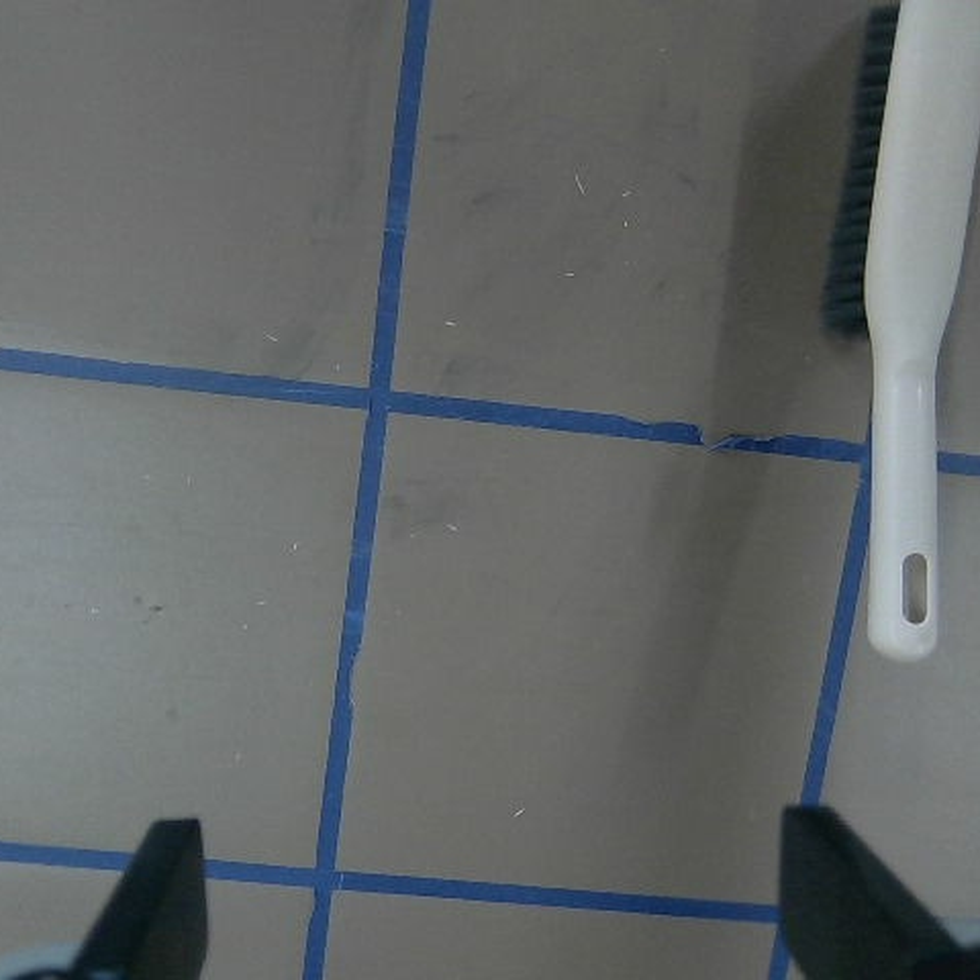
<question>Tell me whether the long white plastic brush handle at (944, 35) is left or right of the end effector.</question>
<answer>Right</answer>
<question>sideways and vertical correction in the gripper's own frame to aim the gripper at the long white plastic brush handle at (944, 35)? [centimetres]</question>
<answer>Right 19.3 cm, then up 21.4 cm</answer>
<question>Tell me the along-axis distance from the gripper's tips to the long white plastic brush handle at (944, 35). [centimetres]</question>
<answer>About 23.4 cm</answer>
